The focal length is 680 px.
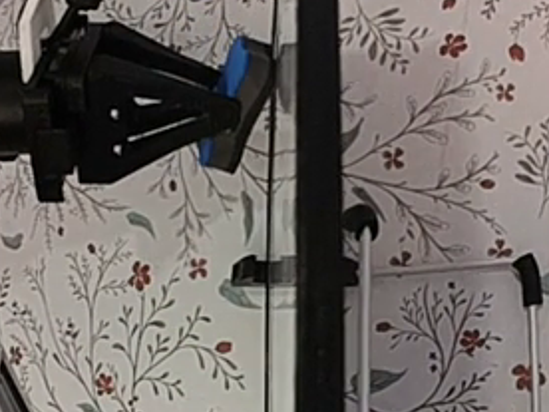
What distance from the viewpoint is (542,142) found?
352 mm

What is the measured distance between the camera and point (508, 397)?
1.061 ft

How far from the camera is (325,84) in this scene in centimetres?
8.6

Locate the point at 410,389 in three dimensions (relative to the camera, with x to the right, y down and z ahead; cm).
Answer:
(7.2, 9.7, 34.7)

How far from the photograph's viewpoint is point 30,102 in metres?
0.30

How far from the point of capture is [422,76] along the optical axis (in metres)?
0.40

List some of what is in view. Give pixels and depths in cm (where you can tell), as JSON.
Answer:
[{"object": "eraser", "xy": [245, 104], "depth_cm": 34.4}, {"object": "wire stand", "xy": [528, 401]}]

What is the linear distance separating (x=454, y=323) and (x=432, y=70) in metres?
0.15

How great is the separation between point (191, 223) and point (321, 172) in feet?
1.18

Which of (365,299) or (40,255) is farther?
(40,255)

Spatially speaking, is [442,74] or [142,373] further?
[142,373]

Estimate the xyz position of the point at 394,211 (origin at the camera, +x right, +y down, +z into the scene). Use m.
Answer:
(0.068, 0.003, 0.379)

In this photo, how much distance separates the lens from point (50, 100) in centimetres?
30.3

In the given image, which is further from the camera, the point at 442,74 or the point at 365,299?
the point at 442,74

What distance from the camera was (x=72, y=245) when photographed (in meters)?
0.48

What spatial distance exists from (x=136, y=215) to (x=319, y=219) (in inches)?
15.47

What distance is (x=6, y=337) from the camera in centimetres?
48.8

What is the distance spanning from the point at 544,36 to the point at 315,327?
0.35 m
